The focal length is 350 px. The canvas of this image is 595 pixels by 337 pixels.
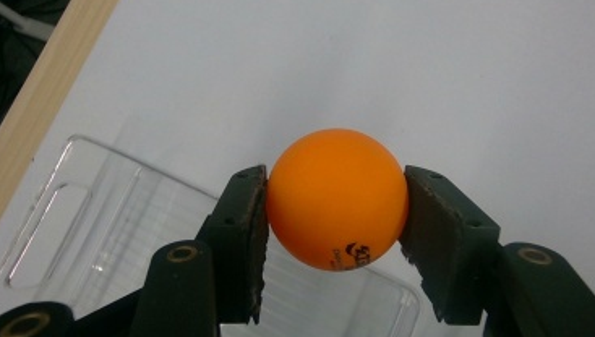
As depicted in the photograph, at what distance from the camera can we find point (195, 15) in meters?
0.356

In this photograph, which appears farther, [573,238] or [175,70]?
[175,70]

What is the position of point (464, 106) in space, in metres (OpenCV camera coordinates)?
(0.127, -0.047, 0.264)

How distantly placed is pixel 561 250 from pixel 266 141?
0.743 feet

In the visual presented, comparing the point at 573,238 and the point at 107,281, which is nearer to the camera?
the point at 573,238

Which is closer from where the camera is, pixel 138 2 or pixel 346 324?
pixel 346 324

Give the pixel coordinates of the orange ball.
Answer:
(336, 198)

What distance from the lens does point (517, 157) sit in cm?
24.5

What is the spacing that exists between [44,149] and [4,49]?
1494 millimetres

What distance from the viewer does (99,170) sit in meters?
0.340

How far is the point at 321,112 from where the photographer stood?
293 millimetres

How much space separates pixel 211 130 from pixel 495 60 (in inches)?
9.43

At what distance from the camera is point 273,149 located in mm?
297

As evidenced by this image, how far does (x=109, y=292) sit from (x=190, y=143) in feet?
0.481

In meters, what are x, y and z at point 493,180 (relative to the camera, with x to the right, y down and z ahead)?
(0.139, 0.009, 0.246)

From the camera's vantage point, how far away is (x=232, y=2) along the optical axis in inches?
13.68

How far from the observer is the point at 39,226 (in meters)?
0.342

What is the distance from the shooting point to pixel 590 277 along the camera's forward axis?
21.7cm
